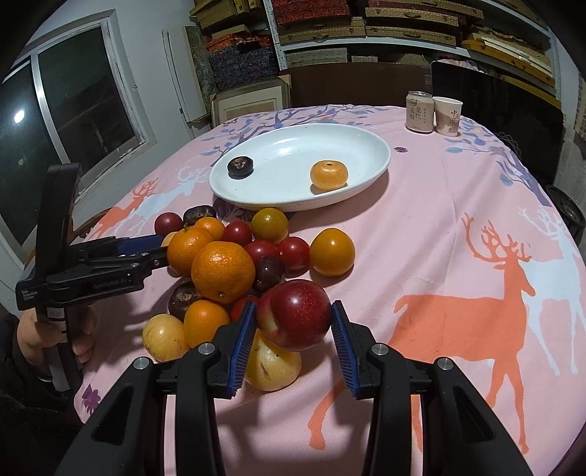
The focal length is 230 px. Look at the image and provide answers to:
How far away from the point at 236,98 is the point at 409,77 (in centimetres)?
113.4

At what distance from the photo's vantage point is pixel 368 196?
257 mm

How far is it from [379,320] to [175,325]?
0.149 meters

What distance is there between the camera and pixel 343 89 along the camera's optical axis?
107.2 cm

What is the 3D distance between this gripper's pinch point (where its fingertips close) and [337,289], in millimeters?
57

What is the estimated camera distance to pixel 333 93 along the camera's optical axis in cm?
111.2

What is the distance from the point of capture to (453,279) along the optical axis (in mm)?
158

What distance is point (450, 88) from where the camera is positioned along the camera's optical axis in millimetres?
736

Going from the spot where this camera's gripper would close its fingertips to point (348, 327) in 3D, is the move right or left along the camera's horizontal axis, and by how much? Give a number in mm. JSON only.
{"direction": "right", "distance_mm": 22}

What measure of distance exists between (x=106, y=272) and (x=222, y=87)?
6.096 feet

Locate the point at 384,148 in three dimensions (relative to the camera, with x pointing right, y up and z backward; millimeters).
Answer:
(125, 141, -273)

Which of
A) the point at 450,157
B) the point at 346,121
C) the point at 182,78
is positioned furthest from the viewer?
the point at 182,78

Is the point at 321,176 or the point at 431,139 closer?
the point at 321,176

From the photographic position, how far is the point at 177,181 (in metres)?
0.384

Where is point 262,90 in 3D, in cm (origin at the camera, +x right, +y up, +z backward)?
(-21.1, 104.1, -120.1)

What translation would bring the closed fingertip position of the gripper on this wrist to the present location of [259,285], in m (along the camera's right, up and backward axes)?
(-0.028, 0.009, -0.040)

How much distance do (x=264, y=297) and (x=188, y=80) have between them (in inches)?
70.98

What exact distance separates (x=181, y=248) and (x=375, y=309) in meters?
0.154

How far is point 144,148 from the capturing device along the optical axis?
1.116 m

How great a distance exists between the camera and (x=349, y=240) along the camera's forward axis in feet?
0.566

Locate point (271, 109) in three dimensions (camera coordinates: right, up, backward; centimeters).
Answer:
(-14.7, 90.9, -126.0)

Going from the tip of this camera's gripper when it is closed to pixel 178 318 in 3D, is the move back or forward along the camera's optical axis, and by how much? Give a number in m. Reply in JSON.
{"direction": "forward", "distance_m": 0.035}

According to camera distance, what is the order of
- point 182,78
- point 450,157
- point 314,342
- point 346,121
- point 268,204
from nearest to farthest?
point 314,342
point 268,204
point 450,157
point 346,121
point 182,78

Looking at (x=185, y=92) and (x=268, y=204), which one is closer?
(x=268, y=204)

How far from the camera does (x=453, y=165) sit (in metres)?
0.276

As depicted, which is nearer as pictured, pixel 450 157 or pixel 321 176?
pixel 321 176

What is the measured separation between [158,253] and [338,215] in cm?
18.5
